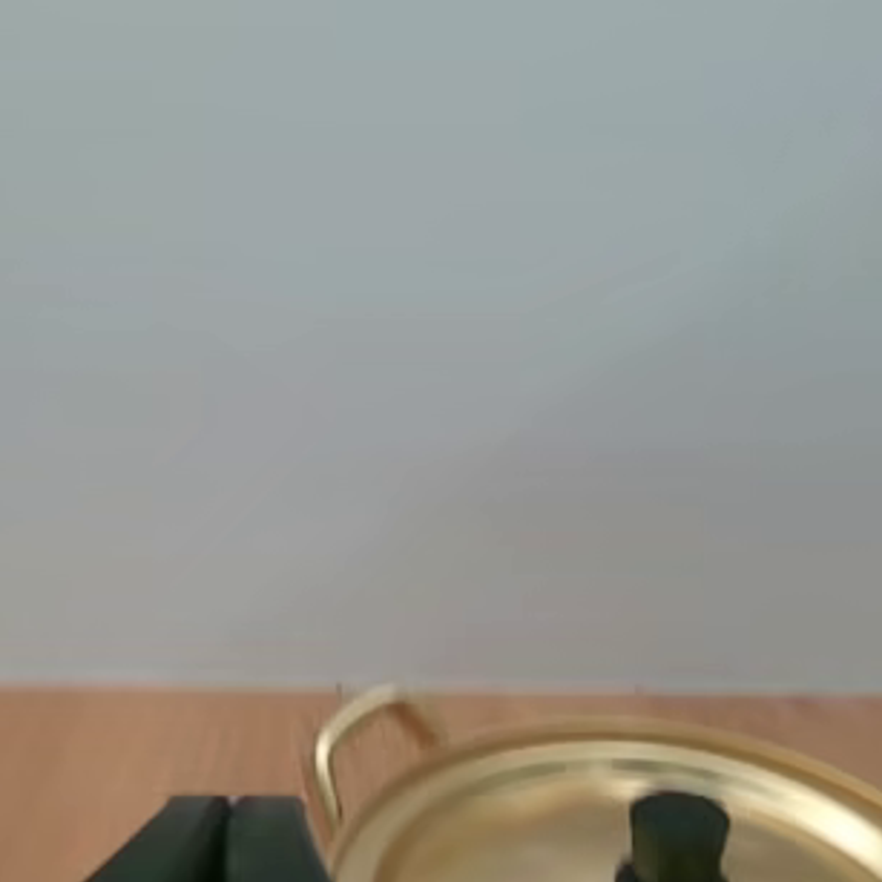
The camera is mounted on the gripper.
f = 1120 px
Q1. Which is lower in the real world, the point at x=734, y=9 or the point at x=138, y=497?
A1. point at x=138, y=497

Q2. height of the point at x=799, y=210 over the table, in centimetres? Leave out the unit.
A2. 21

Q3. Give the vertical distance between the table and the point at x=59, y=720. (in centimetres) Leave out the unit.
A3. 0

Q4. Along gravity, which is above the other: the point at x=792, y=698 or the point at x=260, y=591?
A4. point at x=260, y=591

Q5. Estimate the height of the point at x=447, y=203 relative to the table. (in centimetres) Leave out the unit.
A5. 21

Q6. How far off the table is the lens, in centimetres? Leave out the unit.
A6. 25

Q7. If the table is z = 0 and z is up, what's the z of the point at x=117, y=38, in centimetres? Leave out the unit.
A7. 27

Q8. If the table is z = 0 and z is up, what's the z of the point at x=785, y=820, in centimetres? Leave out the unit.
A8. 7

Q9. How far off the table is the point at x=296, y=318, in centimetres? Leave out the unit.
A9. 17

